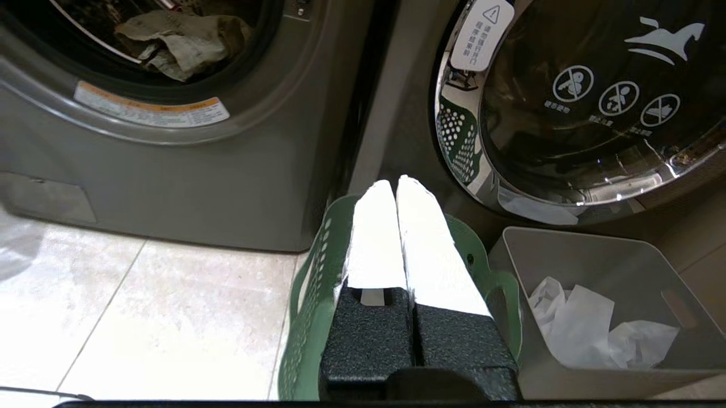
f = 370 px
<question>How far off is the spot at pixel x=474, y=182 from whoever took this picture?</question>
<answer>25.4 inches.</answer>
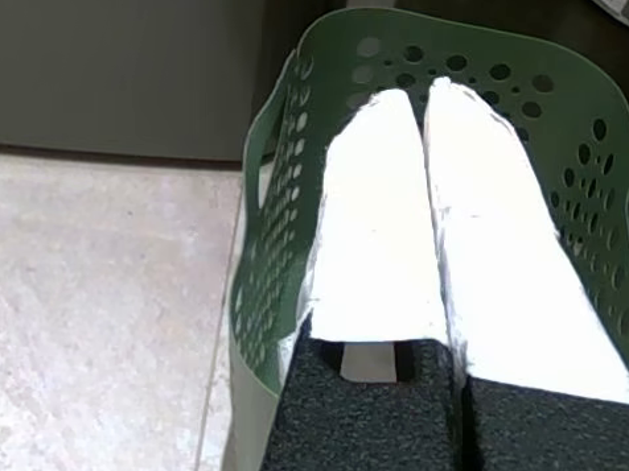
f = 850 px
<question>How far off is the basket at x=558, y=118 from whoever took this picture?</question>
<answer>29.1 inches.</answer>
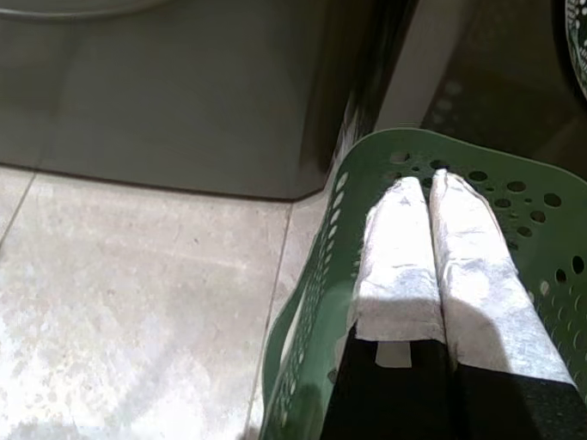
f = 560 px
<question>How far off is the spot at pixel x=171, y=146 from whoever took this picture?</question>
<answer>27.4 inches.</answer>
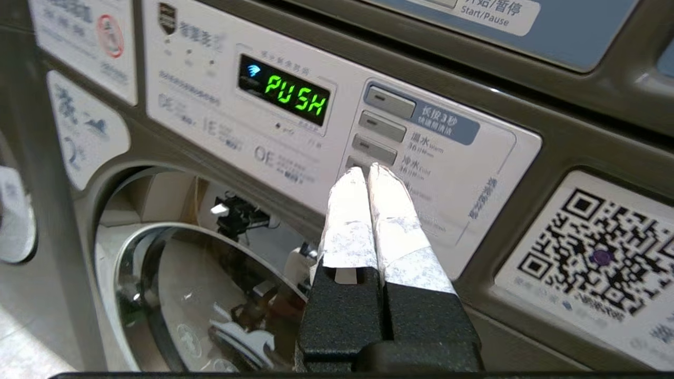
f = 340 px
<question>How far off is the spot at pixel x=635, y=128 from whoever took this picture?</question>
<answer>5.6 inches.</answer>
